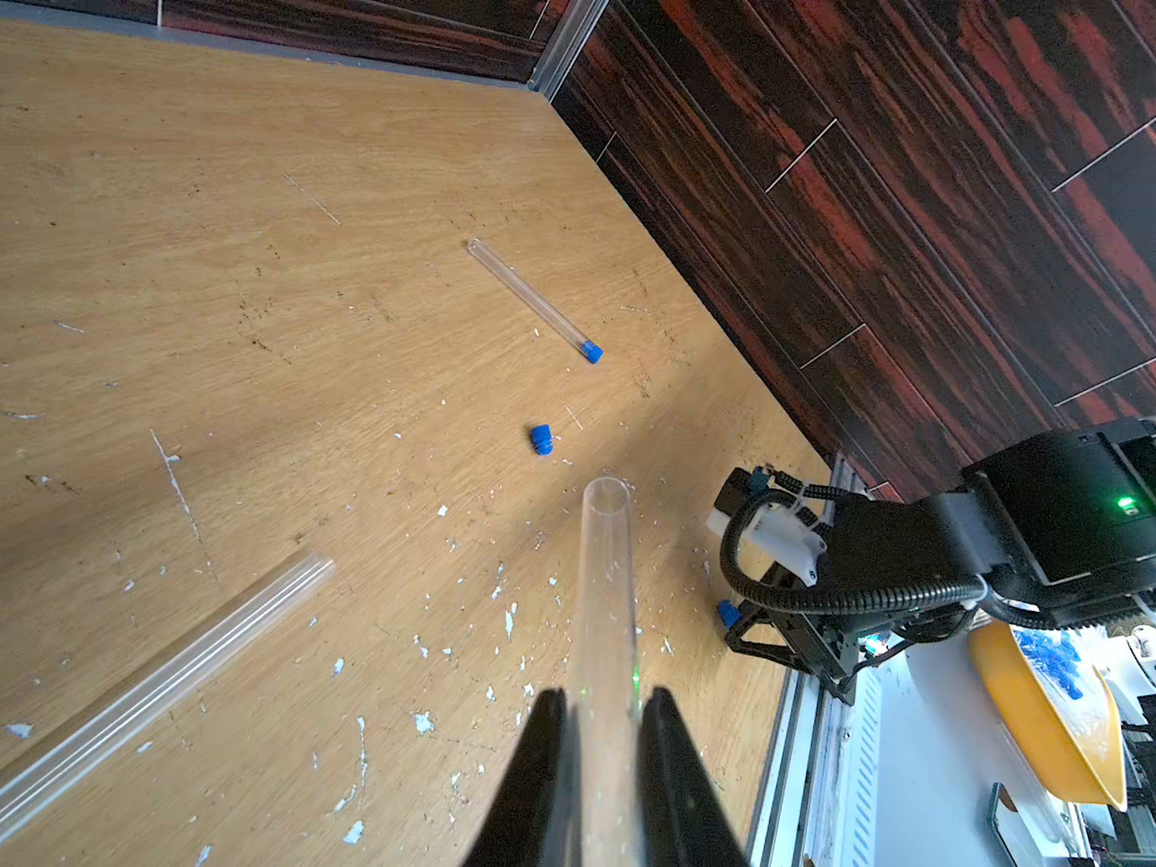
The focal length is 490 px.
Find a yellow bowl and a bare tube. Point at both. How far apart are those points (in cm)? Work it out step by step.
Yellow bowl: pixel (1078, 766), depth ≈ 62.7 cm
Bare tube: pixel (480, 251), depth ≈ 46.6 cm
Offset across the image ≈ 92.5 cm
Depth offset = 62.7 − 46.6 = 16.1 cm
Total distance = √(offset across the image² + depth offset²) = √(92.5² + 16.1²) = 93.9 cm
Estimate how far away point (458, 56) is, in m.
0.594
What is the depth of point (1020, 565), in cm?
25.9
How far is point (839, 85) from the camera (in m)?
0.605
